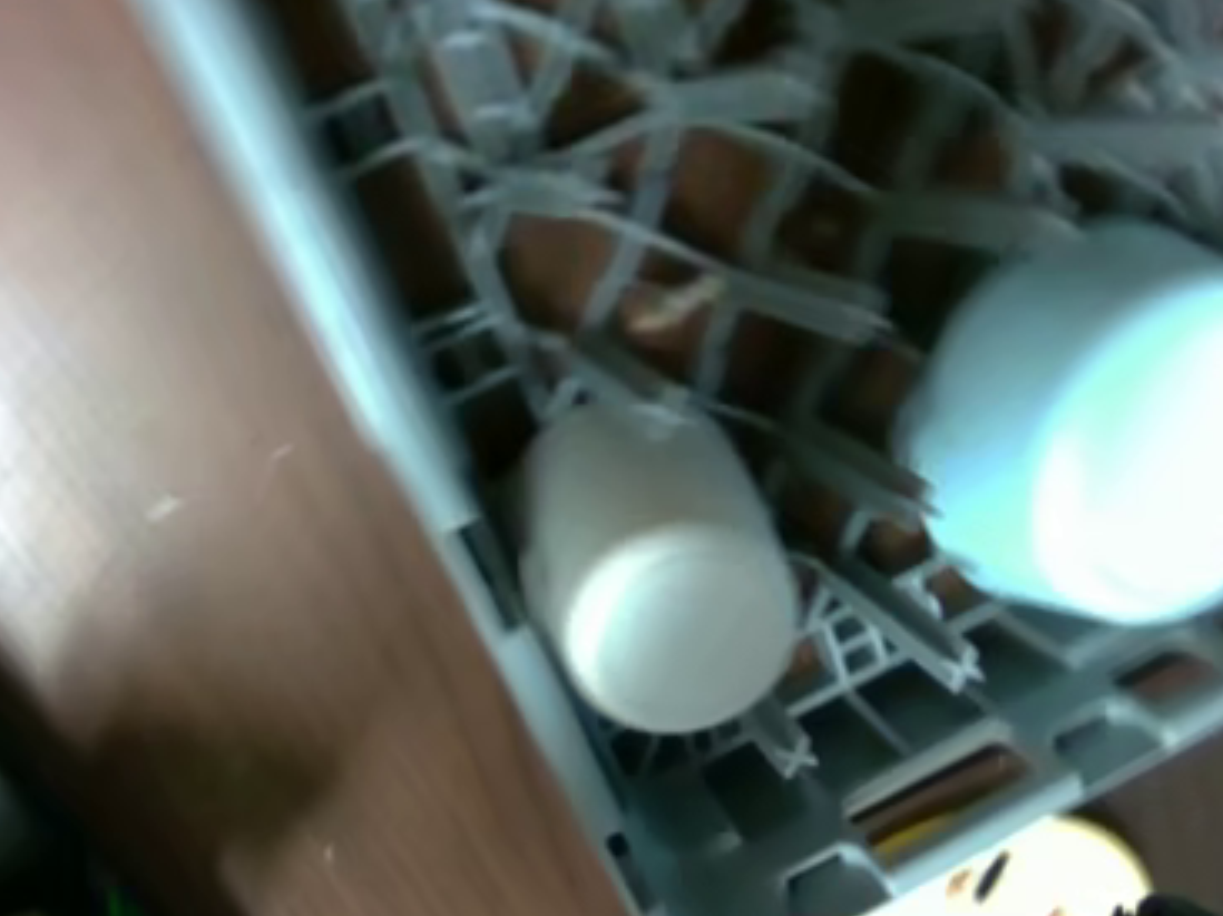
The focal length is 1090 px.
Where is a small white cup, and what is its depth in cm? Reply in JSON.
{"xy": [656, 576], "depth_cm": 25.6}
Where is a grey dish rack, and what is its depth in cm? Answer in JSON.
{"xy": [1131, 88], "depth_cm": 33.3}
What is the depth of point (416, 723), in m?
0.372
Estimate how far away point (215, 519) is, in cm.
33.1
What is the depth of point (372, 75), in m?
0.286
